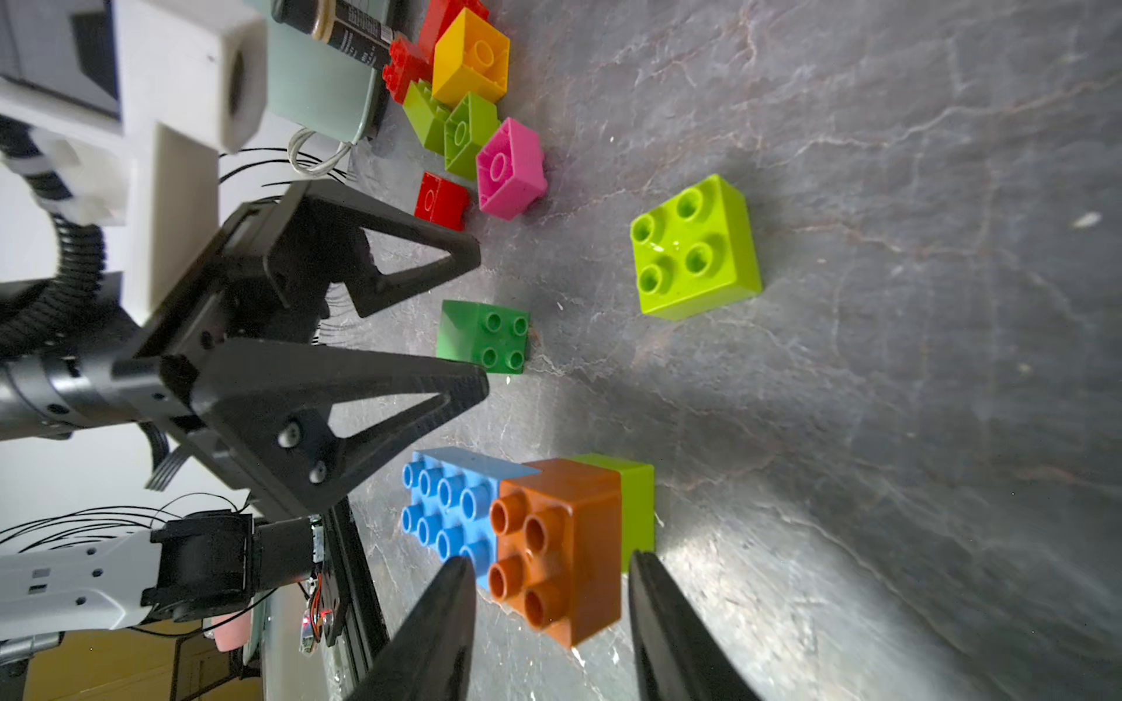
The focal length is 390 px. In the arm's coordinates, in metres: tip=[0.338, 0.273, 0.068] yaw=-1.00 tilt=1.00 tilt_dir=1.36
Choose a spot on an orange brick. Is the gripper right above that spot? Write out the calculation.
Orange brick: at (558, 545)
Going straight down, the gripper lands at: (572, 565)
Error right in the picture ≈ -0.003 m
Error up in the picture ≈ 0.004 m
Picture right, in the arm's axes = (cos(yaw), sin(yaw)) = (cos(-1.00), sin(-1.00)) = (0.540, -0.841)
Picture up, in the arm's axes = (-sin(yaw), cos(yaw)) = (0.841, 0.540)
Move = error right * picture right + error up * picture up = -0.003 * (0.540, -0.841) + 0.004 * (0.841, 0.540) = (0.002, 0.005) m
Target = tip + move = (0.338, 0.273) + (0.002, 0.005) = (0.340, 0.278) m
Distance to move = sqrt(0.002^2 + 0.005^2) = 0.005 m
Lined up (within 0.02 m)? 0.005 < 0.02, so yes
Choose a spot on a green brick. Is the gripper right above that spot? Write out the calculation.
Green brick: at (485, 337)
Going straight down, the gripper lands at: (572, 565)
Error right in the picture ≈ -0.086 m
Error up in the picture ≈ 0.071 m
Picture right, in the arm's axes = (cos(yaw), sin(yaw)) = (cos(-1.00), sin(-1.00)) = (0.540, -0.841)
Picture up, in the arm's axes = (-sin(yaw), cos(yaw)) = (0.841, 0.540)
Move = error right * picture right + error up * picture up = -0.086 * (0.540, -0.841) + 0.071 * (0.841, 0.540) = (0.013, 0.111) m
Target = tip + move = (0.338, 0.273) + (0.013, 0.111) = (0.351, 0.384) m
Distance to move = sqrt(0.013^2 + 0.111^2) = 0.112 m
Lined up (within 0.02 m)? 0.112 >= 0.02, so no
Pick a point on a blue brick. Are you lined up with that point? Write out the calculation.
Blue brick: at (443, 510)
Going straight down, the gripper lands at: (572, 565)
Error right in the picture ≈ -0.058 m
Error up in the picture ≈ 0.004 m
Picture right, in the arm's axes = (cos(yaw), sin(yaw)) = (cos(-1.00), sin(-1.00)) = (0.540, -0.841)
Picture up, in the arm's axes = (-sin(yaw), cos(yaw)) = (0.841, 0.540)
Move = error right * picture right + error up * picture up = -0.058 * (0.540, -0.841) + 0.004 * (0.841, 0.540) = (-0.028, 0.051) m
Target = tip + move = (0.338, 0.273) + (-0.028, 0.051) = (0.310, 0.324) m
Distance to move = sqrt((-0.028)^2 + 0.051^2) = 0.058 m
Lined up (within 0.02 m)? 0.058 >= 0.02, so no
